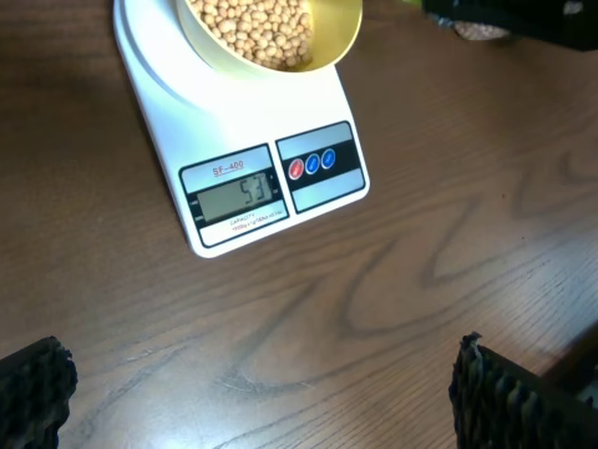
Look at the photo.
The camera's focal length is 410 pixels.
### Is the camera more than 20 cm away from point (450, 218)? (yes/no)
Yes.

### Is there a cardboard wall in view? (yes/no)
No.

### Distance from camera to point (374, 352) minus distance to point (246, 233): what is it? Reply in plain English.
The depth offset of point (374, 352) relative to point (246, 233) is 5.6 cm.

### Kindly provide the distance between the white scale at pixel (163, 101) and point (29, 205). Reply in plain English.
A string stretched from the white scale at pixel (163, 101) to point (29, 205) would measure 10.4 cm.

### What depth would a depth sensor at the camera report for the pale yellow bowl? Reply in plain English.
The pale yellow bowl sits 26.9 cm from the camera.

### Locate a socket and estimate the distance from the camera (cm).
I can't tell, because I don't see any socket.

